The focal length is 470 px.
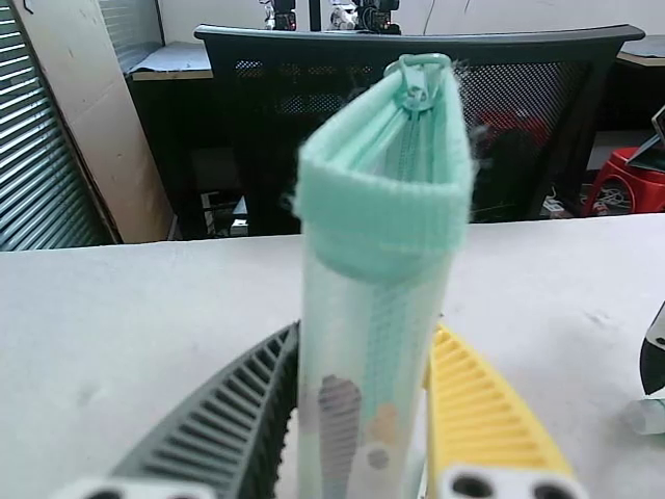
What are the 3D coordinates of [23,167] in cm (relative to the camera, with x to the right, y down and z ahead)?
(-50.6, -13.5, 76.8)

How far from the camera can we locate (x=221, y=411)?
9.9cm

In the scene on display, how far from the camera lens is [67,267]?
0.434 metres

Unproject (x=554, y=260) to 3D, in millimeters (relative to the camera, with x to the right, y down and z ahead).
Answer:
(207, 9, 439)

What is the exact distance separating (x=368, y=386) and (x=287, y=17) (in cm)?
107.0

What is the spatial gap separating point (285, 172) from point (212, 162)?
3.417 feet

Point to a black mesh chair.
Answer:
[520,140]

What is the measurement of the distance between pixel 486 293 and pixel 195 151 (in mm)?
1308

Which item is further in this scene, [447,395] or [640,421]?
[640,421]

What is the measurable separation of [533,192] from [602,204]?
4.673ft

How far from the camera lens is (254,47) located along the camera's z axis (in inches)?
18.08

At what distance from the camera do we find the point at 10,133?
2.454 ft

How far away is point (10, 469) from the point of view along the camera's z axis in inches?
10.30

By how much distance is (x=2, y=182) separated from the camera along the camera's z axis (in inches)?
28.63

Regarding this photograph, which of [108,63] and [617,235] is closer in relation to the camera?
[617,235]

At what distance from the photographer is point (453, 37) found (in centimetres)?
44.8

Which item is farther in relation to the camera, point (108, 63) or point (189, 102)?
point (189, 102)

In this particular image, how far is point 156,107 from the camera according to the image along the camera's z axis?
52.51 inches
